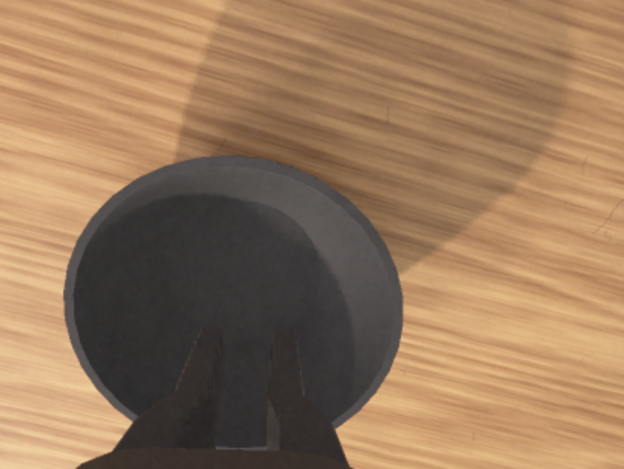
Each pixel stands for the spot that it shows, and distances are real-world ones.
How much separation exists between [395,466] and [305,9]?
183mm

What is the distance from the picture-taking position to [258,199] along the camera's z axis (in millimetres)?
215

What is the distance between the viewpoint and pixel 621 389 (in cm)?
25.2

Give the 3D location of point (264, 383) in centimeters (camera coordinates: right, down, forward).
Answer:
(-1.7, 5.4, 23.1)

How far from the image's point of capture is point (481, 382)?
250mm

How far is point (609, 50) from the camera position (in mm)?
203

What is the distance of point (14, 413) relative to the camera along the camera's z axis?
254 millimetres

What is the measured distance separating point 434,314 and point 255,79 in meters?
0.11

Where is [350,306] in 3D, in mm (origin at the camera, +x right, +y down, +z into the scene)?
(13, 25, 221)

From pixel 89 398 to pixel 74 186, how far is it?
3.48 inches

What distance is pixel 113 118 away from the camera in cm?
21.0

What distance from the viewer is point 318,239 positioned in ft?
0.72

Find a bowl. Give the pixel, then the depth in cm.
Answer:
(237,281), 22.8 cm

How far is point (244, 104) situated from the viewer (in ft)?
0.68
